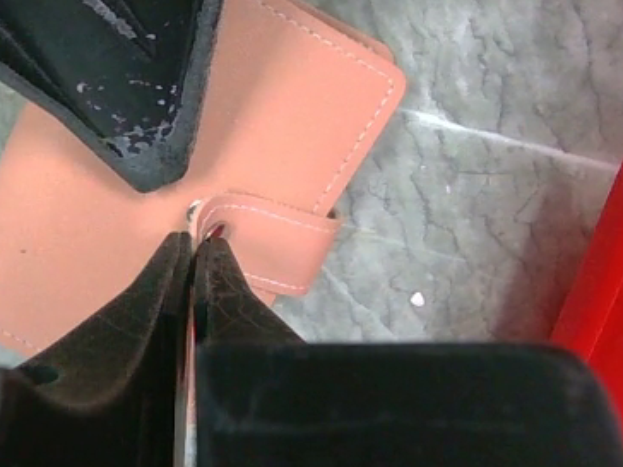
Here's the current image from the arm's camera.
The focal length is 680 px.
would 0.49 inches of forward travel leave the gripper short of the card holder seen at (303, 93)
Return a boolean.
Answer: True
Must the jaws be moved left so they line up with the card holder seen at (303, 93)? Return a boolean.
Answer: False
